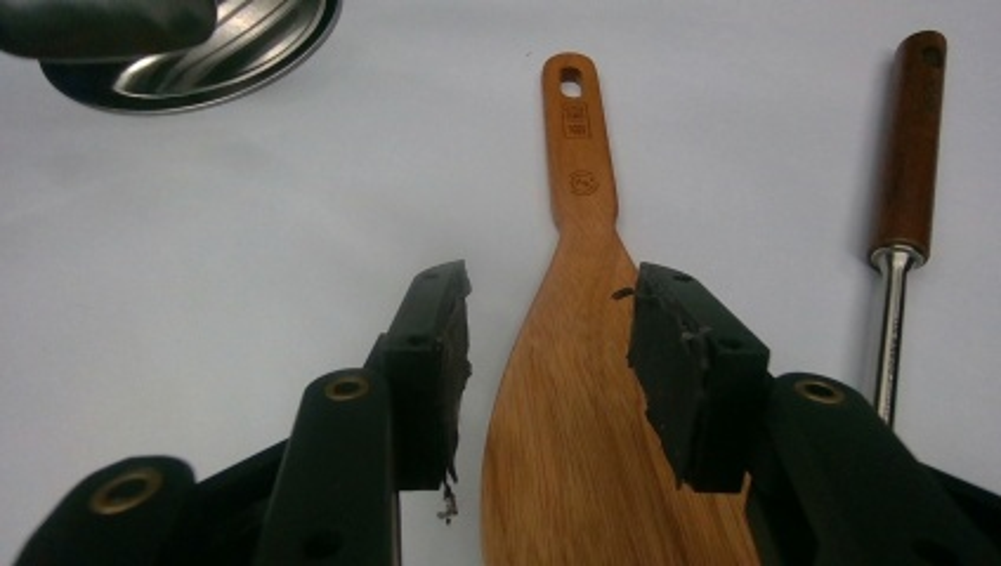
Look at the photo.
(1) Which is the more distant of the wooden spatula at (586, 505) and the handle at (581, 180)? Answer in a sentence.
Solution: Of the pair the wooden spatula at (586, 505) and the handle at (581, 180), the one farther out is the handle.
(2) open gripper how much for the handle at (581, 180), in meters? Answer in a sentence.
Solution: The true width of the handle at (581, 180) is 0.02 meters.
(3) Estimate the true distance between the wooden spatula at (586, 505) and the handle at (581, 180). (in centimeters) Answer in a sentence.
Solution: The wooden spatula at (586, 505) and the handle at (581, 180) sit about 11 centimeters from each other.
